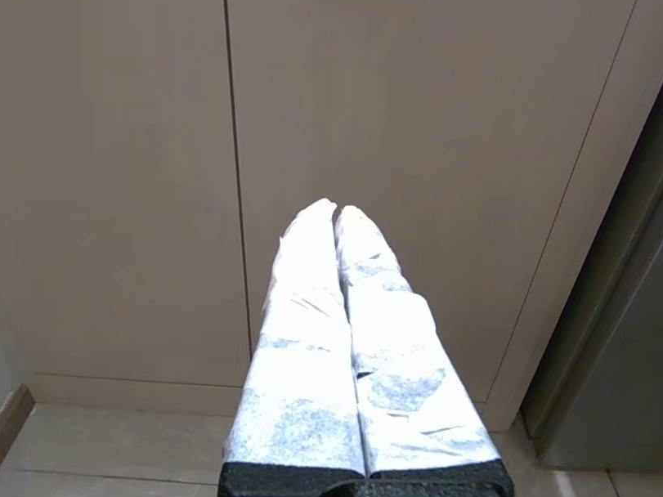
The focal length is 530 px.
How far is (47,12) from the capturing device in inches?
22.00

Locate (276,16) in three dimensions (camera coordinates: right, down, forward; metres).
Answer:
(-0.060, -0.248, 0.565)

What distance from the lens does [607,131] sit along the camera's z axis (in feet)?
2.085

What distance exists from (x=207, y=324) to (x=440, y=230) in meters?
0.396

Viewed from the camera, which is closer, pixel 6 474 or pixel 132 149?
pixel 132 149

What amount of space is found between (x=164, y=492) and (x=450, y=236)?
639 millimetres

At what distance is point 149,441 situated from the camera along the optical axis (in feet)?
3.122

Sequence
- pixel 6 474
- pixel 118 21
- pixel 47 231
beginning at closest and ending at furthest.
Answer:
pixel 118 21 < pixel 47 231 < pixel 6 474

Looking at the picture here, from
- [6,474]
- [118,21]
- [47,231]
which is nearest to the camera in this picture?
[118,21]

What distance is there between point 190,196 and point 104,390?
48.7 centimetres

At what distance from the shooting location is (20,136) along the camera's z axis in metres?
0.649

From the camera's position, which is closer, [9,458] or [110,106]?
[110,106]

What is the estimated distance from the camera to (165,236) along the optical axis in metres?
0.746

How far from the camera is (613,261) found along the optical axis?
70.9cm

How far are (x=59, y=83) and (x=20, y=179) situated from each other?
16.3 cm

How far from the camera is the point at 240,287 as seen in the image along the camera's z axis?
799mm

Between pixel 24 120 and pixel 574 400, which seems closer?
pixel 24 120

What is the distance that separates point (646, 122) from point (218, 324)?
2.125 ft

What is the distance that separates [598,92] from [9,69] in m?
0.674

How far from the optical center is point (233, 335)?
865mm

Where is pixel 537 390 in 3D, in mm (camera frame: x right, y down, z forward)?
(345, 240, 925)

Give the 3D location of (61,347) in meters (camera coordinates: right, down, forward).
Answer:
(-0.475, 0.173, 0.892)

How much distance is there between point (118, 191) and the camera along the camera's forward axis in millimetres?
700
